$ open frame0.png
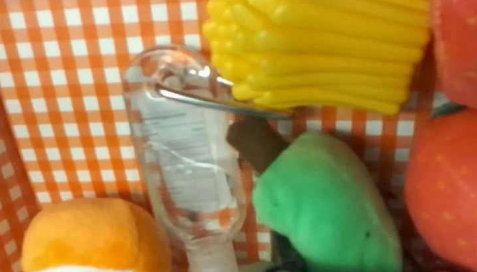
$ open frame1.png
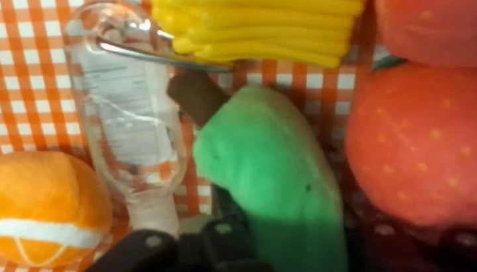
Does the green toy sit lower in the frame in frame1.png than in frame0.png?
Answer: No.
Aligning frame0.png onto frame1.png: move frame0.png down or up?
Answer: Up.
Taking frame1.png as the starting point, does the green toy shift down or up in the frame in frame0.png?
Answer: Down.
